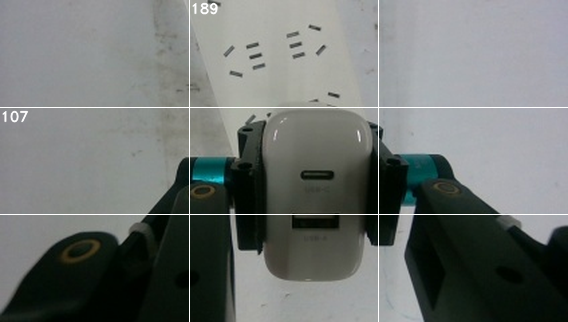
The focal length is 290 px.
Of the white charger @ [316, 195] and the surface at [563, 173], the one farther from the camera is the surface at [563, 173].
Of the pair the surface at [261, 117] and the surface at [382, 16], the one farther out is the surface at [382, 16].
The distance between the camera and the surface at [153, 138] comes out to 19.7 centimetres.
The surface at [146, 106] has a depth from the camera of 19.5 centimetres.
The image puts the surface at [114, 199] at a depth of 19.7 centimetres.
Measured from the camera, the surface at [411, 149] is 22.1 centimetres away.
